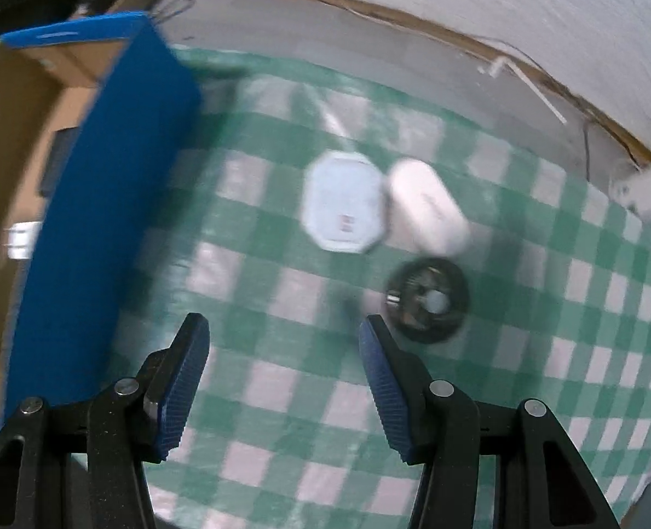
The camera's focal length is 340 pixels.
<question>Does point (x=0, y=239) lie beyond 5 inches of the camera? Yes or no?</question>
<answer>yes</answer>
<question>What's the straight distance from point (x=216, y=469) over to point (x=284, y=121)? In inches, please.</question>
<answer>10.8</answer>
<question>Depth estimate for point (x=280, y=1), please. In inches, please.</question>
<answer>26.4</answer>
